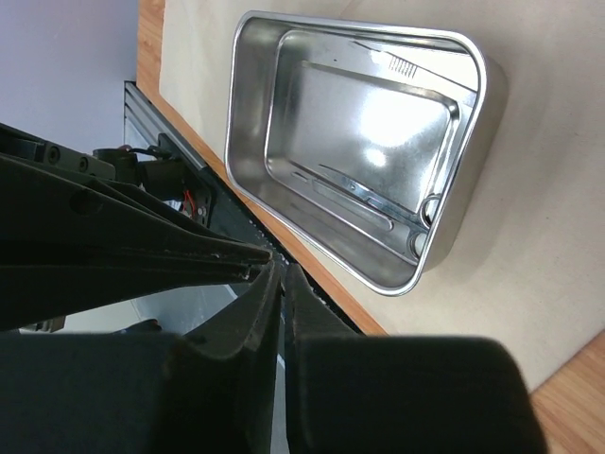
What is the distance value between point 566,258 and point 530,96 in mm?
90

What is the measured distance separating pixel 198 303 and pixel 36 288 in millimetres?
533

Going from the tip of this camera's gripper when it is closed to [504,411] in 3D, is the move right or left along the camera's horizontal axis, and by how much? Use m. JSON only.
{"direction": "right", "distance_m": 0.023}

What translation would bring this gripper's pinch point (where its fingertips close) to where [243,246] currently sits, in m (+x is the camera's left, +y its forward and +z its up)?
(0.017, 0.005, 0.011)

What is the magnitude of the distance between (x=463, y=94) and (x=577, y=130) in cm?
6.5

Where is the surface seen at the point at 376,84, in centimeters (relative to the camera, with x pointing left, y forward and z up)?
(-5.7, 27.1, 10.4)

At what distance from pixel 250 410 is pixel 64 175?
0.099 metres

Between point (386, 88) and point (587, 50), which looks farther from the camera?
point (386, 88)

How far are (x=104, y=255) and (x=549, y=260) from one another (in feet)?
0.719

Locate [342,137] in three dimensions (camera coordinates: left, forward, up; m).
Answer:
(-0.036, 0.307, 0.073)

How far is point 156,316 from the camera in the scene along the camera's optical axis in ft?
2.724

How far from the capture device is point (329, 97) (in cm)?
31.1

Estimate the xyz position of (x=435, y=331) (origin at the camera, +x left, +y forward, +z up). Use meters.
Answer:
(-0.099, 0.267, -0.078)

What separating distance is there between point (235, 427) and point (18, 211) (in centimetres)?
8.2

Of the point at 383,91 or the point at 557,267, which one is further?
the point at 383,91

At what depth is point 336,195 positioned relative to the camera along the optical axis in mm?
324

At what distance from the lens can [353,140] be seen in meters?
0.298

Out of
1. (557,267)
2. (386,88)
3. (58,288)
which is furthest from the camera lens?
(386,88)

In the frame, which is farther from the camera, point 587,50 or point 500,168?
point 500,168

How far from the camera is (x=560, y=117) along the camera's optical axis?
18.8 centimetres

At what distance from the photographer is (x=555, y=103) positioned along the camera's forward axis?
0.618 feet

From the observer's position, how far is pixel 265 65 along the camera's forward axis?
34.7 centimetres

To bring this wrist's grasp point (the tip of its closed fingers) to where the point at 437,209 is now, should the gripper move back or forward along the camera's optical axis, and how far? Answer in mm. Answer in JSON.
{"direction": "forward", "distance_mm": 52}

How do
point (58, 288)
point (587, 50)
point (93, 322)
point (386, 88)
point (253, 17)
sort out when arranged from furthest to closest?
point (93, 322)
point (253, 17)
point (386, 88)
point (587, 50)
point (58, 288)

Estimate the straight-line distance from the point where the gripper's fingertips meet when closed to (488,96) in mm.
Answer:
130

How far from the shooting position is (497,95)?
189 millimetres

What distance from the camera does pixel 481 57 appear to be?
0.172 meters
